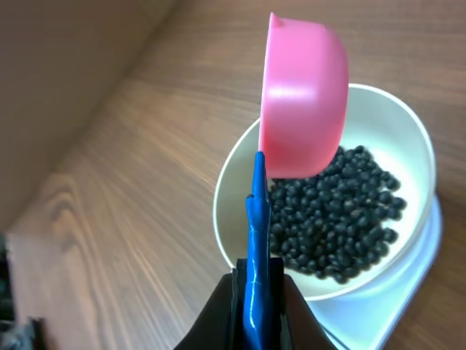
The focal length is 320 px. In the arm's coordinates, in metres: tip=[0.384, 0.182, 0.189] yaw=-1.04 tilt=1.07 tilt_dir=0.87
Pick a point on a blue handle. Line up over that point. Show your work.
Blue handle: at (256, 305)
Going straight down, the gripper lands at: (388, 333)
Error right in the picture ≈ 0.013 m, ignoring height (the point only appears left of the landing spot because of the viewpoint)
Error up in the picture ≈ -0.008 m, ignoring height (the point only appears above the landing spot because of the viewpoint)
Picture right, in the arm's axes = (cos(yaw), sin(yaw)) = (cos(-1.04), sin(-1.04)) = (0.506, -0.862)
Picture up, in the arm's axes = (-sin(yaw), cos(yaw)) = (0.862, 0.506)
Move = error right × picture right + error up × picture up = 0.013 × (0.506, -0.862) + (-0.008) × (0.862, 0.506) = (0.000, -0.015) m
Target = tip + move = (0.384, 0.182) + (0.000, -0.015) = (0.384, 0.167) m
Length of the move = √(0.000² + (-0.015)²) = 0.015 m
Lined up before the move (within 0.02 m)? 0.015 < 0.02, so yes
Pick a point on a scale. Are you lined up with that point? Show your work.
Scale: at (357, 317)
Going straight down, the gripper lands at: (388, 333)
Error right in the picture ≈ -0.020 m
Error up in the picture ≈ 0.012 m
Picture right, in the arm's axes = (cos(yaw), sin(yaw)) = (cos(-1.04), sin(-1.04)) = (0.506, -0.862)
Picture up, in the arm's axes = (-sin(yaw), cos(yaw)) = (0.862, 0.506)
Move = error right × picture right + error up × picture up = -0.020 × (0.506, -0.862) + 0.012 × (0.862, 0.506) = (0.000, 0.023) m
Target = tip + move = (0.384, 0.182) + (0.000, 0.023) = (0.384, 0.205) m
Length of the move = √(0.000² + 0.023²) = 0.023 m
Lined up (within 0.02 m)? 0.023 ≥ 0.02, so no
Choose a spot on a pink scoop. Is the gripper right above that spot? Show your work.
Pink scoop: at (306, 64)
Going straight down, the gripper lands at: (388, 333)
Error right in the picture ≈ 0.027 m, ignoring height (the point only appears left of the landing spot because of the viewpoint)
Error up in the picture ≈ 0.075 m
Picture right, in the arm's axes = (cos(yaw), sin(yaw)) = (cos(-1.04), sin(-1.04)) = (0.506, -0.862)
Picture up, in the arm's axes = (-sin(yaw), cos(yaw)) = (0.862, 0.506)
Move = error right × picture right + error up × picture up = 0.027 × (0.506, -0.862) + 0.075 × (0.862, 0.506) = (0.078, 0.015) m
Target = tip + move = (0.384, 0.182) + (0.078, 0.015) = (0.462, 0.197) m
Length of the move = √(0.078² + 0.015²) = 0.079 m
Lined up (within 0.02 m)? 0.079 ≥ 0.02, so no
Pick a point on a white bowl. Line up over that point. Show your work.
White bowl: at (383, 126)
Going straight down, the gripper lands at: (388, 333)
Error right in the picture ≈ 0.036 m
Error up in the picture ≈ 0.138 m
Picture right, in the arm's axes = (cos(yaw), sin(yaw)) = (cos(-1.04), sin(-1.04)) = (0.506, -0.862)
Picture up, in the arm's axes = (-sin(yaw), cos(yaw)) = (0.862, 0.506)
Move = error right × picture right + error up × picture up = 0.036 × (0.506, -0.862) + 0.138 × (0.862, 0.506) = (0.137, 0.039) m
Target = tip + move = (0.384, 0.182) + (0.137, 0.039) = (0.521, 0.221) m
Length of the move = √(0.137² + 0.039²) = 0.142 m
Lined up before the move (within 0.02 m)? 0.142 ≥ 0.02, so no
